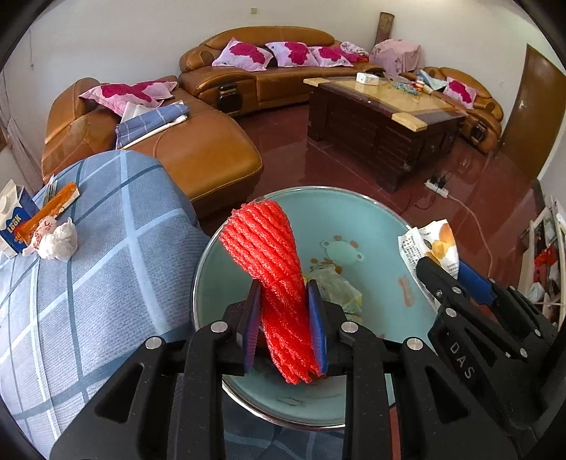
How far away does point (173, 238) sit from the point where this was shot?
171 millimetres.

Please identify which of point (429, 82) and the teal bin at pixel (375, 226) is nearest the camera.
The teal bin at pixel (375, 226).

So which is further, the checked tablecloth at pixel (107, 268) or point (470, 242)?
Point (470, 242).

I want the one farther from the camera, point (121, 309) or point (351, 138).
Point (351, 138).

